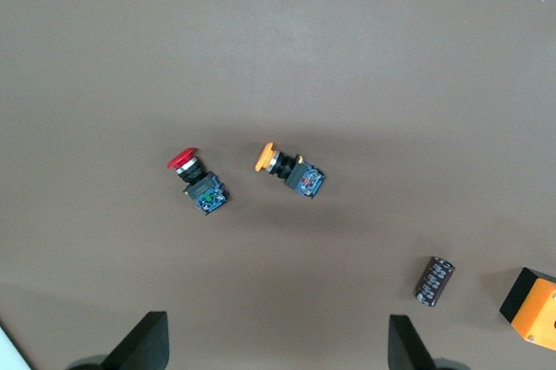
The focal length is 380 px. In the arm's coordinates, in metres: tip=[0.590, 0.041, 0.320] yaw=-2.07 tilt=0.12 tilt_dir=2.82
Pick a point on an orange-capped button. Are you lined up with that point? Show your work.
Orange-capped button: at (291, 171)
Where the gripper would land: (289, 180)
Offset right in the picture: about 0.002 m
Offset up in the picture: about 0.011 m
Picture right, in the arm's axes = (cos(yaw), sin(yaw)) = (cos(-2.07), sin(-2.07)) = (-0.479, -0.878)
Picture up, in the arm's axes = (-sin(yaw), cos(yaw)) = (0.878, -0.479)
Move = offset right * picture right + offset up * picture up = 0.002 * (-0.479, -0.878) + 0.011 * (0.878, -0.479) = (0.009, -0.007) m
Target = tip + move = (0.590, 0.041) + (0.009, -0.007) = (0.599, 0.034) m
Length of the move = sqrt(0.009^2 + (-0.007)^2) = 0.011 m
Lined up (within 0.02 m)? 0.011 < 0.02, so yes
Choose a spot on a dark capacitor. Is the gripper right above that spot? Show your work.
Dark capacitor: at (435, 281)
Where the gripper would land: (289, 180)
Offset right in the picture: about 0.189 m
Offset up in the picture: about -0.140 m
Picture right, in the arm's axes = (cos(yaw), sin(yaw)) = (cos(-2.07), sin(-2.07)) = (-0.479, -0.878)
Picture up, in the arm's axes = (-sin(yaw), cos(yaw)) = (0.878, -0.479)
Move = offset right * picture right + offset up * picture up = 0.189 * (-0.479, -0.878) + (-0.140) * (0.878, -0.479) = (-0.213, -0.099) m
Target = tip + move = (0.590, 0.041) + (-0.213, -0.099) = (0.377, -0.058) m
Length of the move = sqrt((-0.213)^2 + (-0.099)^2) = 0.235 m
Lined up (within 0.02 m)? 0.235 >= 0.02, so no
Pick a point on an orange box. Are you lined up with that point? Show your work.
Orange box: at (549, 309)
Where the gripper would land: (289, 180)
Offset right in the picture: about 0.321 m
Offset up in the picture: about -0.163 m
Picture right, in the arm's axes = (cos(yaw), sin(yaw)) = (cos(-2.07), sin(-2.07)) = (-0.479, -0.878)
Picture up, in the arm's axes = (-sin(yaw), cos(yaw)) = (0.878, -0.479)
Move = offset right * picture right + offset up * picture up = 0.321 * (-0.479, -0.878) + (-0.163) * (0.878, -0.479) = (-0.297, -0.204) m
Target = tip + move = (0.590, 0.041) + (-0.297, -0.204) = (0.293, -0.163) m
Length of the move = sqrt((-0.297)^2 + (-0.204)^2) = 0.360 m
Lined up (within 0.02 m)? 0.360 >= 0.02, so no
